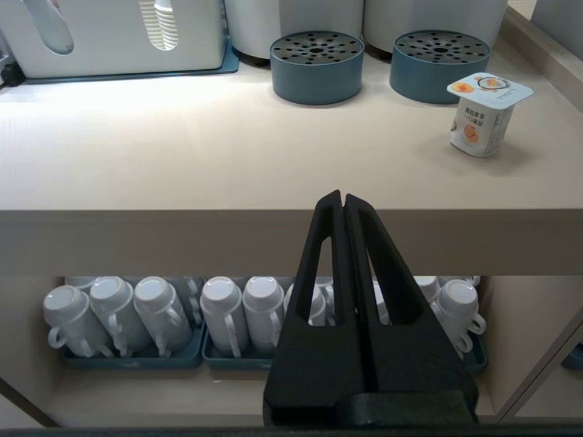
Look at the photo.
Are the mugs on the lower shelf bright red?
No, the mugs on the lower shelf are white.

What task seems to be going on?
Possibly reaching to pick something up

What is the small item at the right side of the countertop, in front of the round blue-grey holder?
It is a small white yogurt-style container with orange fruit pictures on it.

is the cup near (x=484, y=116) nearer to camera compared to the spot at (x=34, y=153)
Write 1 for yes and 0 for no.
1

So how far away from us is the spot at (x=84, y=167) in this picture? A rough figure will do.
413 millimetres.

Distance from camera to the spot at (x=240, y=110): does it exceed 1000 millimetres? Write 1 for yes and 0 for no.
0

